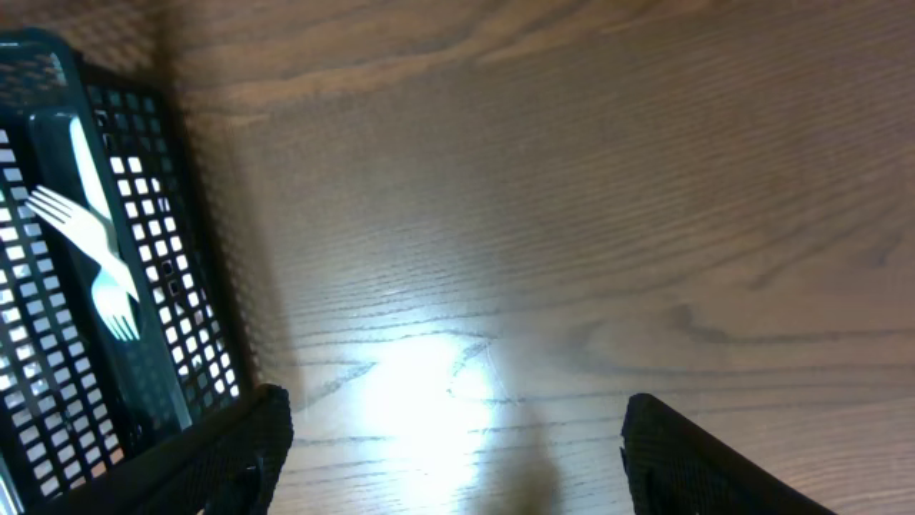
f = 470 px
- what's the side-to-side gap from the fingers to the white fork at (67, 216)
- 0.259 m left
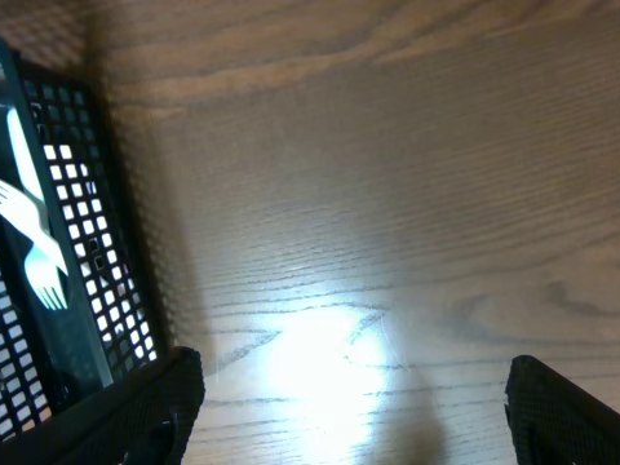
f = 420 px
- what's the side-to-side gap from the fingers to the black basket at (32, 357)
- 0.257 m left
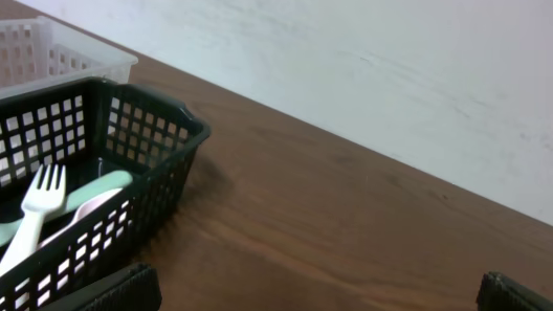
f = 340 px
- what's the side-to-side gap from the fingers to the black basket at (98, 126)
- 0.214 m left
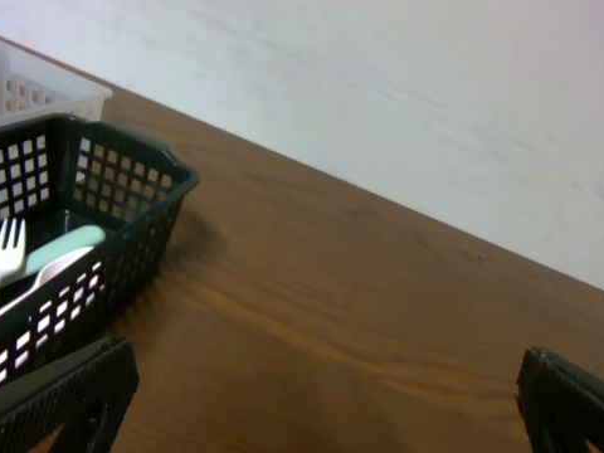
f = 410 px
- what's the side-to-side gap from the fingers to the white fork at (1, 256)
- 0.218 m left
